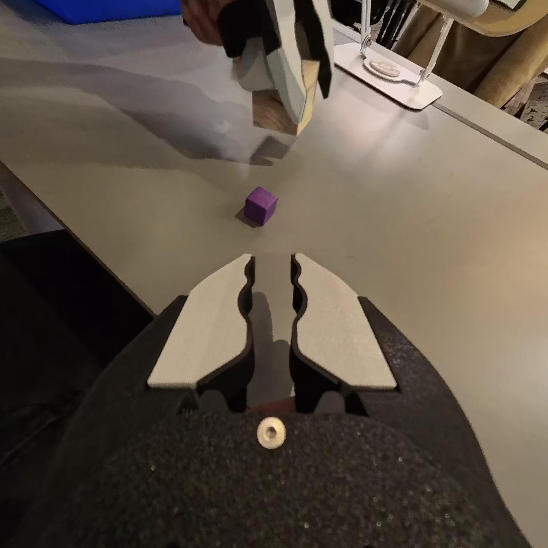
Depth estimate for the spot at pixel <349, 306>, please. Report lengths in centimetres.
8.9 cm
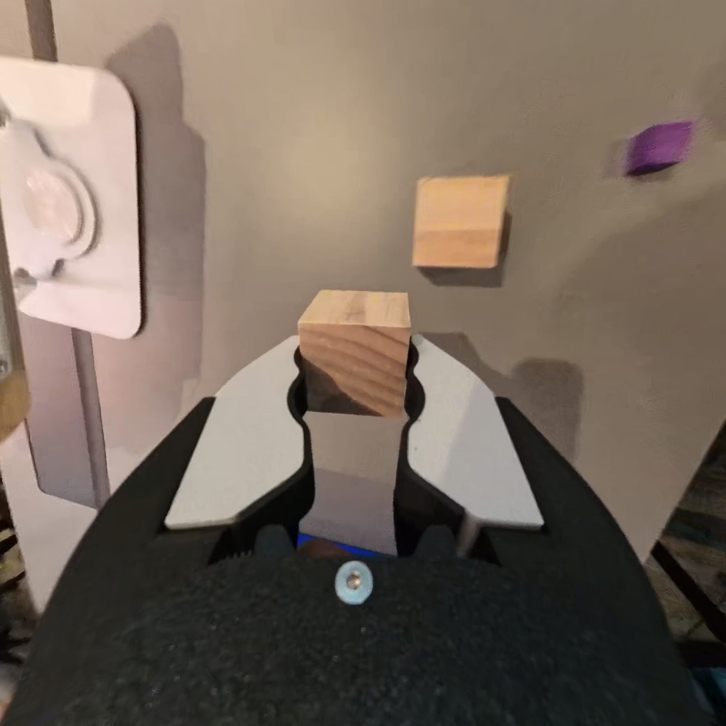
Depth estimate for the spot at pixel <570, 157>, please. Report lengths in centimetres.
21.5 cm
